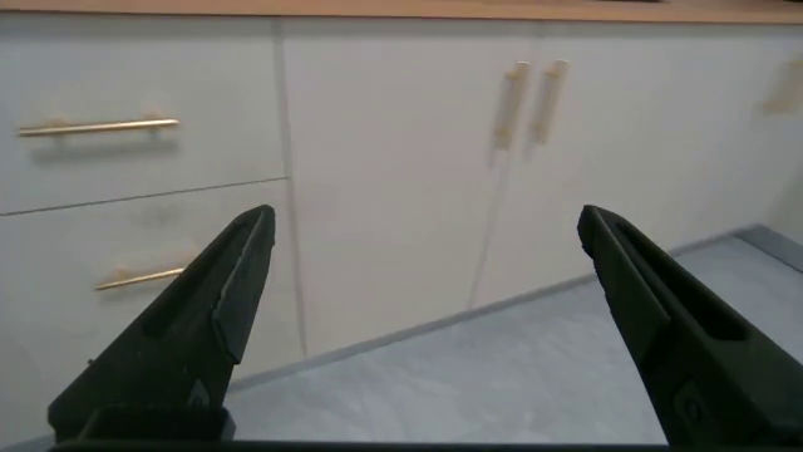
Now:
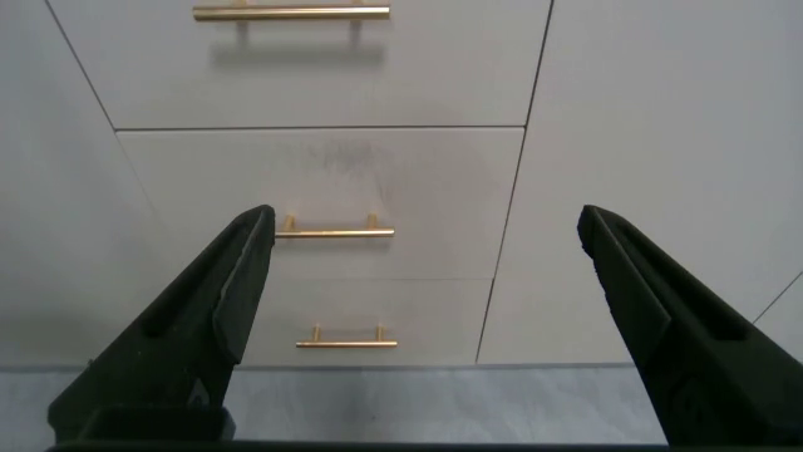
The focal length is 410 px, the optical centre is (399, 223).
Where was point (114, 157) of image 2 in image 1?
out of view
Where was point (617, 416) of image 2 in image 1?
[418, 367]
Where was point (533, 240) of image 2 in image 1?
[321, 252]
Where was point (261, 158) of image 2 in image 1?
[87, 229]
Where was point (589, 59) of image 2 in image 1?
[316, 133]
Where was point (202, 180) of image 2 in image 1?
[29, 255]
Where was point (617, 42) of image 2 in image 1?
[329, 122]
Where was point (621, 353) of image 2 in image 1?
[415, 323]
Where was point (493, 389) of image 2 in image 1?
[327, 377]
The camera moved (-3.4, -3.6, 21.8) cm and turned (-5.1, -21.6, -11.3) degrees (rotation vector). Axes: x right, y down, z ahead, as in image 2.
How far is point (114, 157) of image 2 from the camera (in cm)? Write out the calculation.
In image 1: out of view, so can't triangulate
Estimated depth ≈ 42.0 cm
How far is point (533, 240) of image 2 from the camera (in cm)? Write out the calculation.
In image 1: (321, 252)
Lens distortion: small
Corrected for the turn = (321, 252) rotated by (5.1, 21.6, 11.3) degrees = (476, 215)
Shift in x = 476 - 533 = -57 px
Pixels from centre = 476 - 399 = 77 px
Depth = (focal length · move right - pixels from centre · move ahead) / shift = (410 · (-3.4) - 77 · 21.8) / (-57) = (-1394 - 1678.6) / (-57) = -3072.6 / (-57) = 53.9 cm
